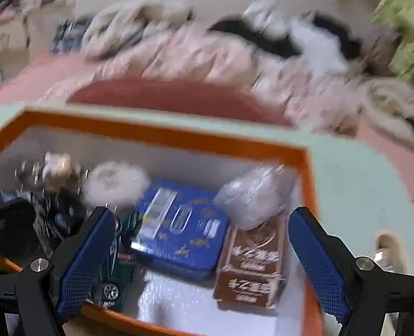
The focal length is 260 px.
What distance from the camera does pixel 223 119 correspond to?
13.04 inches

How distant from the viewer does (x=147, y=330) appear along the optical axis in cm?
9.7

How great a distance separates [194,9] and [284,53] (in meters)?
0.551

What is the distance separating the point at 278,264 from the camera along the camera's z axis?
0.467ft

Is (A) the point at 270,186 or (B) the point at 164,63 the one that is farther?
(B) the point at 164,63

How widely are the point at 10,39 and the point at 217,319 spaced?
5.095 feet

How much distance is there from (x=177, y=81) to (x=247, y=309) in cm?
32.6

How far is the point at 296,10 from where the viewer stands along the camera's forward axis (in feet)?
3.303

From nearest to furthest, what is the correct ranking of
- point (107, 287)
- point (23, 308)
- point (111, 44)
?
point (23, 308), point (107, 287), point (111, 44)

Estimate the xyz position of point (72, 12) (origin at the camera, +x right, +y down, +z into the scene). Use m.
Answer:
(-0.809, -0.918, 1.209)

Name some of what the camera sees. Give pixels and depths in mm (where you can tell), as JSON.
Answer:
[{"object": "blue tin", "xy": [180, 235], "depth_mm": 164}, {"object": "clear bag", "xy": [257, 193]}, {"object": "toy car", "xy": [117, 282], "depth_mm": 141}, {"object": "brown box", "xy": [253, 265], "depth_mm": 143}]

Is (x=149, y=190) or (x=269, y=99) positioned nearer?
(x=149, y=190)

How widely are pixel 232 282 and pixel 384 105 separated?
30.03 inches

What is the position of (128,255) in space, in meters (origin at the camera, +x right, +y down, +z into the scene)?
(-0.050, 0.058, 0.157)

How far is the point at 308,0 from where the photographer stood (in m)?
0.966

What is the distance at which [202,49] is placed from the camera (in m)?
0.542

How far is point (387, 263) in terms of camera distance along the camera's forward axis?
16.7cm

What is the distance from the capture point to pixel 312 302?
9.8cm
